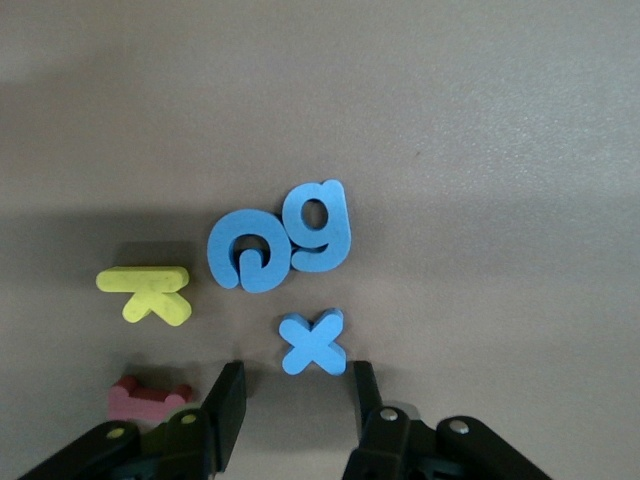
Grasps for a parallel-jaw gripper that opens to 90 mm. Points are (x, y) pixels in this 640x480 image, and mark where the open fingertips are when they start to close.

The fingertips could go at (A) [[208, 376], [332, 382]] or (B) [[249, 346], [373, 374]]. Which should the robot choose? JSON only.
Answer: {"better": "B", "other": "slips"}

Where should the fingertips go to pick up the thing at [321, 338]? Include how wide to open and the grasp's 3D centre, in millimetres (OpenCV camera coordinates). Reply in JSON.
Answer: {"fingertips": [[256, 342], [373, 342]], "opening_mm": 46, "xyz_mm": [-3, 40, 152]}

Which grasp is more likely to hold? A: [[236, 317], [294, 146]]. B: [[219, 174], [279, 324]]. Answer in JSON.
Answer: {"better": "A", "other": "blocked"}

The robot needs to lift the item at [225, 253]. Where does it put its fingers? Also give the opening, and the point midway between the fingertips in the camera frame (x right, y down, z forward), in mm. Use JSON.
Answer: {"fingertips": [[179, 229], [384, 251]], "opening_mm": 79, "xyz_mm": [-16, 0, 148]}

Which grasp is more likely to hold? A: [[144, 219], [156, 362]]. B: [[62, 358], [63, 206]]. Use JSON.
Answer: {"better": "A", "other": "misses"}

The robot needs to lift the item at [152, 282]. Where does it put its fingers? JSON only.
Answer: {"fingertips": [[144, 237], [151, 344]]}

